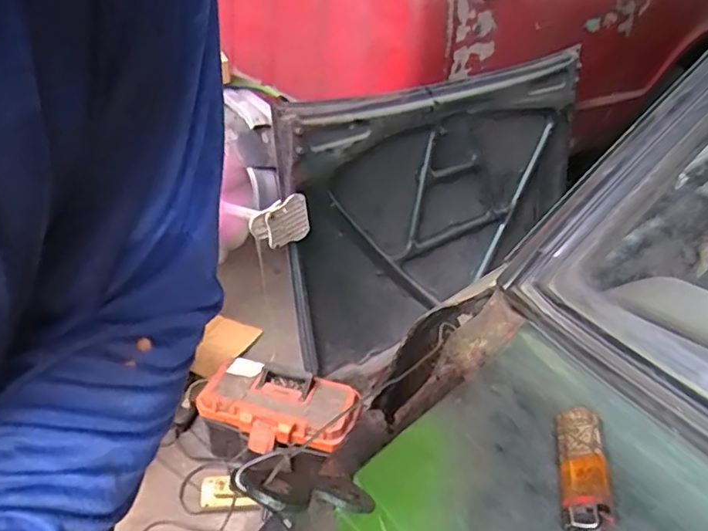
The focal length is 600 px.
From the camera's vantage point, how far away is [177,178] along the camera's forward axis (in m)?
0.305

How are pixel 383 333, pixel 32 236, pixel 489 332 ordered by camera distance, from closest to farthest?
1. pixel 32 236
2. pixel 489 332
3. pixel 383 333

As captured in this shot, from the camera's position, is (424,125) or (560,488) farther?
(424,125)

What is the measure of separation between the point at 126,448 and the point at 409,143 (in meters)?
1.389

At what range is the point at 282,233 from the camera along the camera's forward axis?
1395 mm

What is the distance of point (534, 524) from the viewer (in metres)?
0.305

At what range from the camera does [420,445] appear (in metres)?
0.359

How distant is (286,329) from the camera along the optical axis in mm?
1847

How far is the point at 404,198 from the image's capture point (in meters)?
1.672

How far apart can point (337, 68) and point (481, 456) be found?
1.528 metres

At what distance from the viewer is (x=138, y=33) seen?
0.246m

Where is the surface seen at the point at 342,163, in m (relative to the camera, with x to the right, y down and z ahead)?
(-0.029, -0.257, 1.506)

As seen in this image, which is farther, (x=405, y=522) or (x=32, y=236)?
(x=405, y=522)

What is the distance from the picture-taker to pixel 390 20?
1521 mm

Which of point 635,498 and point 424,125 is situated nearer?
point 635,498

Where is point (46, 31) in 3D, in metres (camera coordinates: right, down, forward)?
(-0.106, -0.081, 0.209)

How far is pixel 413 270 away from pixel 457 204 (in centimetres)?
23.6

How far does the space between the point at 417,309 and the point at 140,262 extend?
1.525 m

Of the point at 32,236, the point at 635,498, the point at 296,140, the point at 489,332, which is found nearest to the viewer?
the point at 32,236

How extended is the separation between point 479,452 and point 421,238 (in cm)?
141.2

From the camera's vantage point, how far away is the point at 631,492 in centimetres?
31.4

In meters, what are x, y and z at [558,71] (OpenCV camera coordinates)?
(0.614, -0.582, 1.785)

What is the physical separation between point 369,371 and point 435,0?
1.017m
